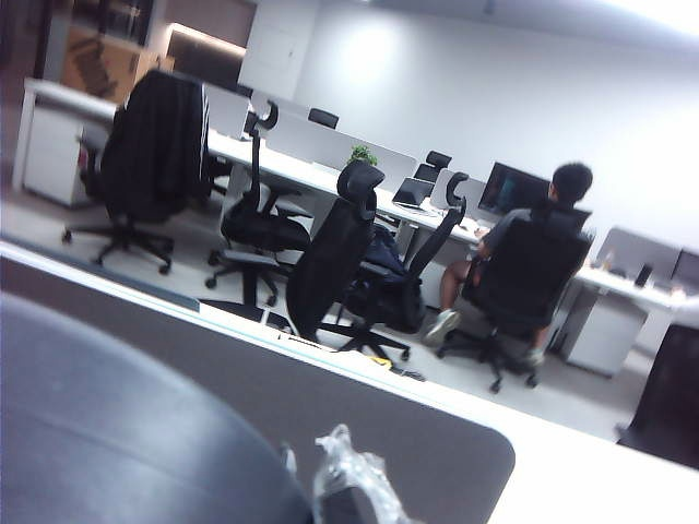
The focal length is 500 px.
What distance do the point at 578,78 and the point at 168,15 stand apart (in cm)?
381.1

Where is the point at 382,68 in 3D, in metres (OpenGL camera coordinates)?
(0.276, 1.968, -5.095)

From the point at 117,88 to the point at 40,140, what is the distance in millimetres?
661

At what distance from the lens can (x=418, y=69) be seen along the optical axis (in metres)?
4.957

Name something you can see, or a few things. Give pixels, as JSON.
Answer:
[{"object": "watering can", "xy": [121, 438]}]

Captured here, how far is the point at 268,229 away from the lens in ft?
9.953

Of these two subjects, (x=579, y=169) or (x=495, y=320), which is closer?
(x=579, y=169)

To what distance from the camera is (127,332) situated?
1.450 feet

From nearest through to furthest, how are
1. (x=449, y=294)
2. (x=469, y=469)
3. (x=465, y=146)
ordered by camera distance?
(x=469, y=469)
(x=449, y=294)
(x=465, y=146)

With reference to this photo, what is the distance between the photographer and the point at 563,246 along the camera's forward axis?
272.0 cm

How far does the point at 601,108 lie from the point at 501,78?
0.923 meters

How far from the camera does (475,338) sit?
10.993 feet

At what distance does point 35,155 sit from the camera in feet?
10.596

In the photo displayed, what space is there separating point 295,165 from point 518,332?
6.182ft

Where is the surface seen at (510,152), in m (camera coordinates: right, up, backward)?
(1.440, 1.007, -4.631)

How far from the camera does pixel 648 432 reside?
166.1 cm

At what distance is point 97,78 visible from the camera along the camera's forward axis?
354.6 centimetres

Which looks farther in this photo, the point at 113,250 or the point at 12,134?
the point at 12,134
